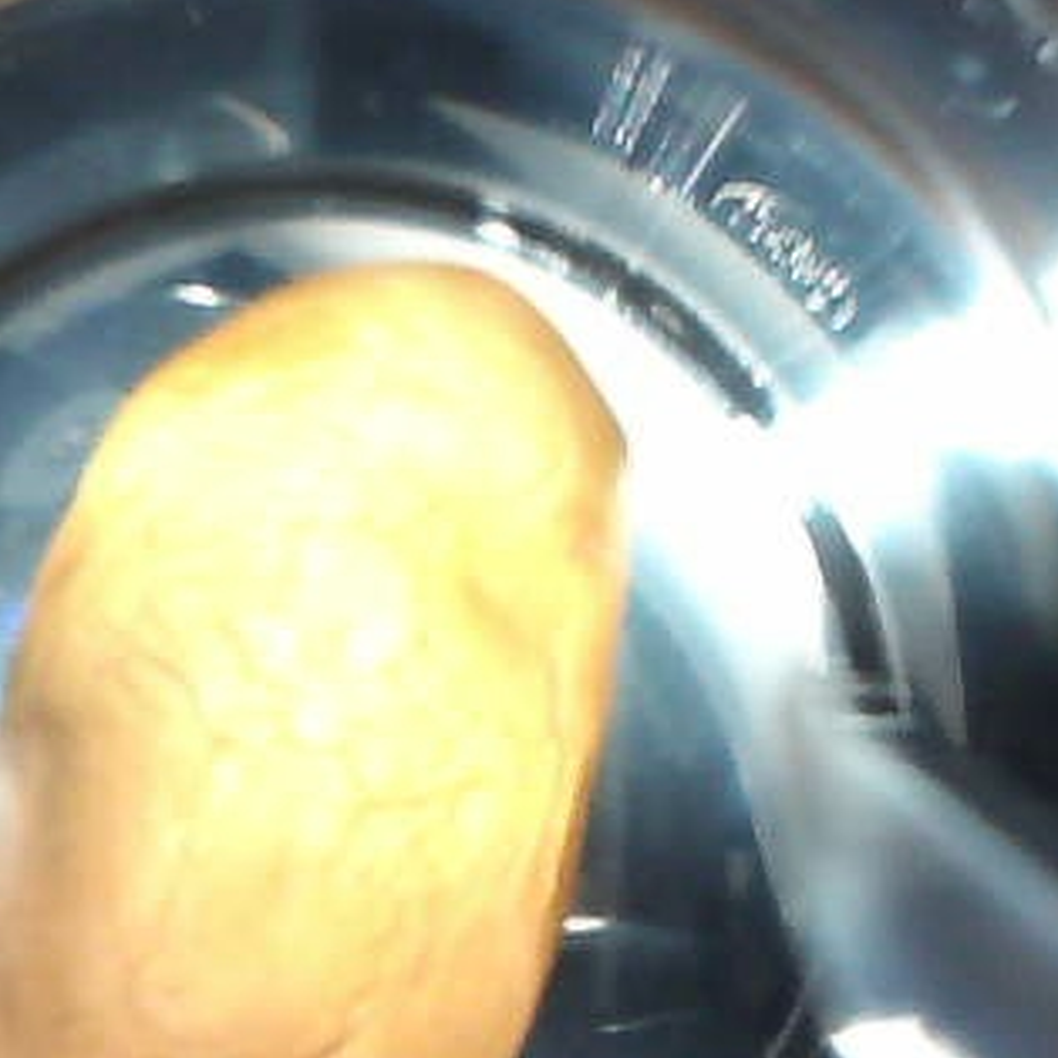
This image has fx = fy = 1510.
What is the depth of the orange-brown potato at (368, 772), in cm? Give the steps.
Real span ≈ 4.4 cm
Edge pixels: (7, 685), (583, 825)
Span in pixels = √((583 - 7)² + (825 - 685)²) = 593 px
Distance = focal length · real span / span in pixels = 1510 · 4.4 / 593 = 11.2 cm
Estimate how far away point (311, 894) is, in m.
0.102
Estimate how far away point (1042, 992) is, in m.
0.074
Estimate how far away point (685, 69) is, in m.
0.166
